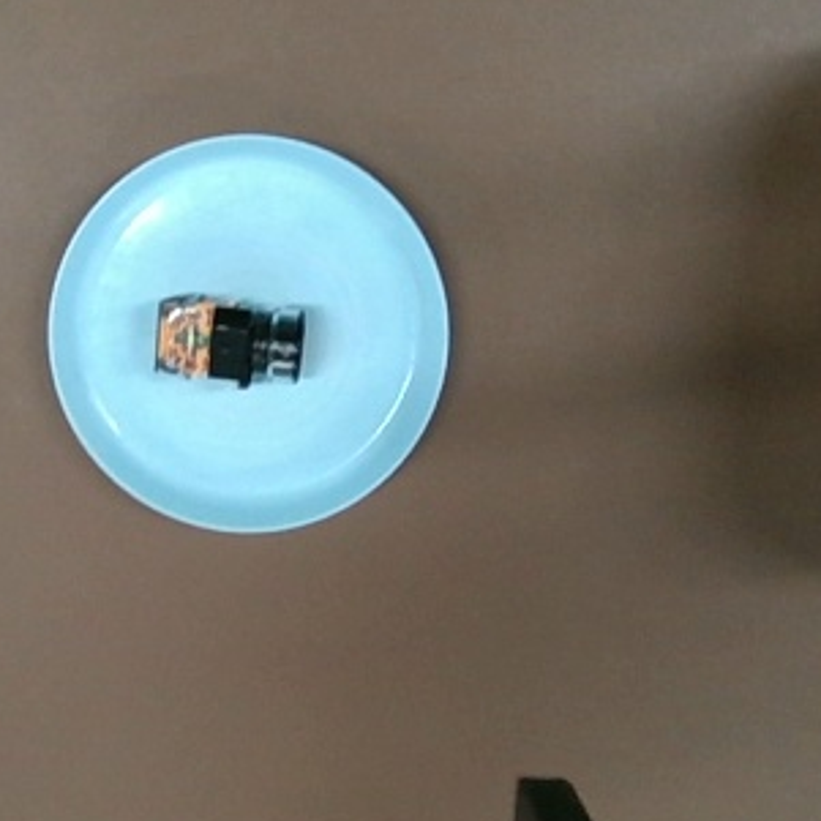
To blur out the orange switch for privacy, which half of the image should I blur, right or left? Left
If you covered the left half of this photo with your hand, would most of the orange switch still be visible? No
